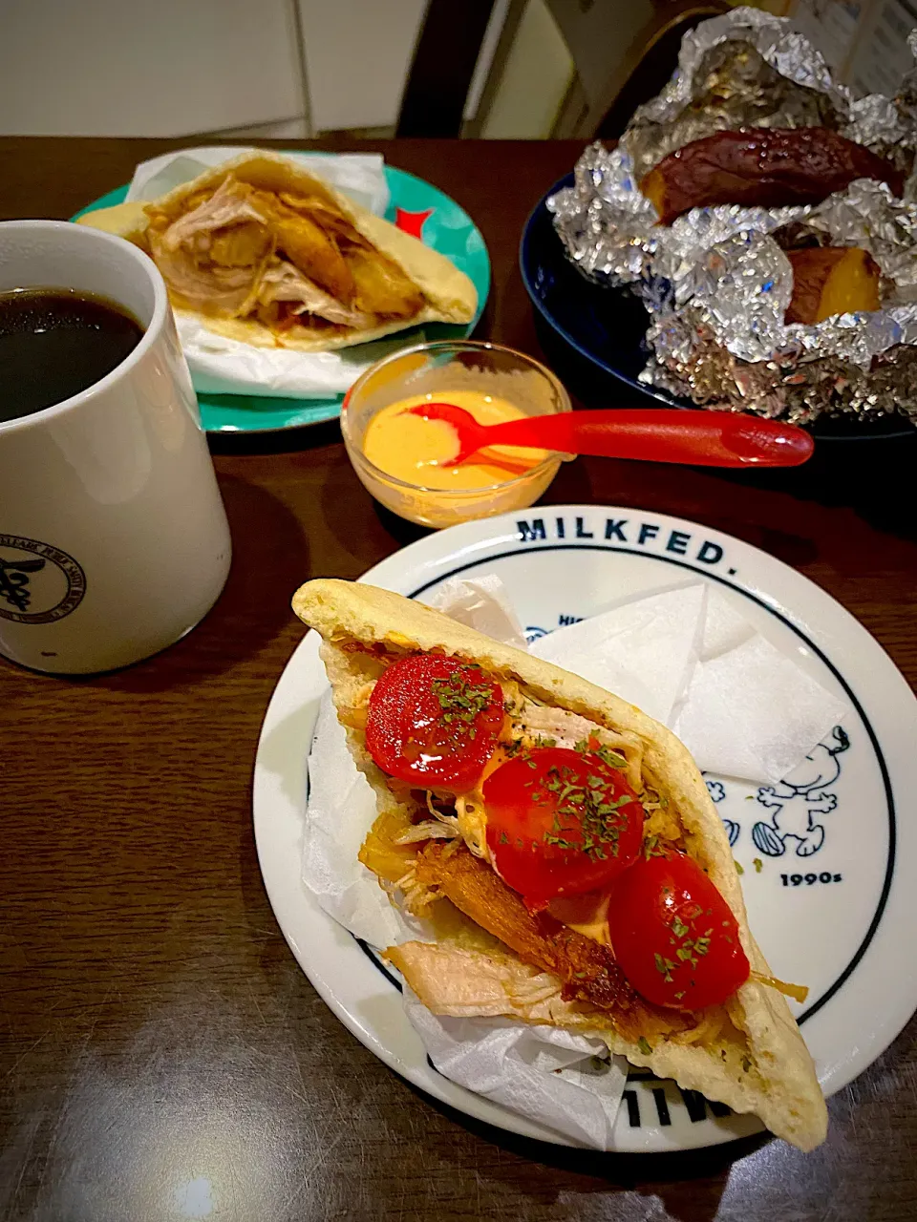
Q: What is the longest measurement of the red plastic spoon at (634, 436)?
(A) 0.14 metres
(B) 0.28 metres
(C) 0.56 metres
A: A
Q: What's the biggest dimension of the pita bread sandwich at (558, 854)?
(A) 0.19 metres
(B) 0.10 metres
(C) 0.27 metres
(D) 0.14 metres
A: A
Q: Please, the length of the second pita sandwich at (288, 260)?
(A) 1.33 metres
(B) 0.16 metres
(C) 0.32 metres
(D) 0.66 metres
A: B
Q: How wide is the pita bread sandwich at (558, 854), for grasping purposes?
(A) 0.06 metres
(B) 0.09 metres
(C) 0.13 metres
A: B
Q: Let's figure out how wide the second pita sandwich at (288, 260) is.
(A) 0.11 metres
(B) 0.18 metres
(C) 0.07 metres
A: C
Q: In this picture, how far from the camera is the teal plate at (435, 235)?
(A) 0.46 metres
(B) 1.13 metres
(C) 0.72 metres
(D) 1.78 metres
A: A
